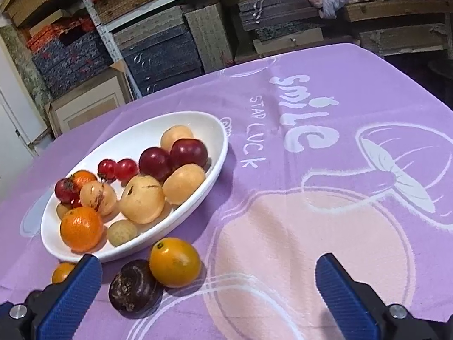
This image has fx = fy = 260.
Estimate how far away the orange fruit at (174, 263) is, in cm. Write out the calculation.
Physical span ≈ 3.9 cm
Endpoints: (157, 242), (191, 283)
Span in the image = √((191 - 157)² + (283 - 242)²) = 53 px
Distance = focal length × physical span / span in the image = 260 × 3.9 / 53 = 19.1 cm
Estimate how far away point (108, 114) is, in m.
0.69
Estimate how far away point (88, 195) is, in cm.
26.4
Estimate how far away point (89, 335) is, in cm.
18.1
